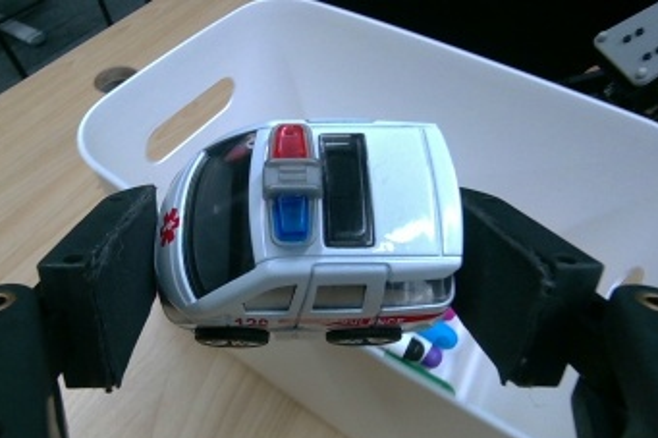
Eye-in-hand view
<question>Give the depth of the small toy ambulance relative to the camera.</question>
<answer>8.2 centimeters</answer>
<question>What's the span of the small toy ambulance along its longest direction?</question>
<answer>6.7 centimeters</answer>
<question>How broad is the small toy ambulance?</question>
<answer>4.7 centimeters</answer>
